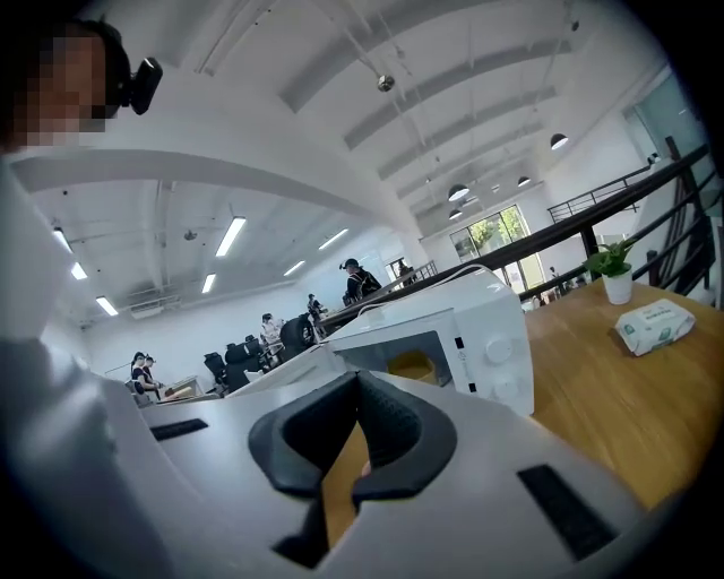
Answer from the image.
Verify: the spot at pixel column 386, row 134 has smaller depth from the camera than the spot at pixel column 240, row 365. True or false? False.
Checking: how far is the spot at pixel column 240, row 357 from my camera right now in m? ~1.4 meters.
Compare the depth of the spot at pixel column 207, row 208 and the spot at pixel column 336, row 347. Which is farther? The spot at pixel column 207, row 208.
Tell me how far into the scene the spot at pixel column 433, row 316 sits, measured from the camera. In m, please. ~0.3 meters.
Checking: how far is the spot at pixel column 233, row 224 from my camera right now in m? ~2.3 meters.
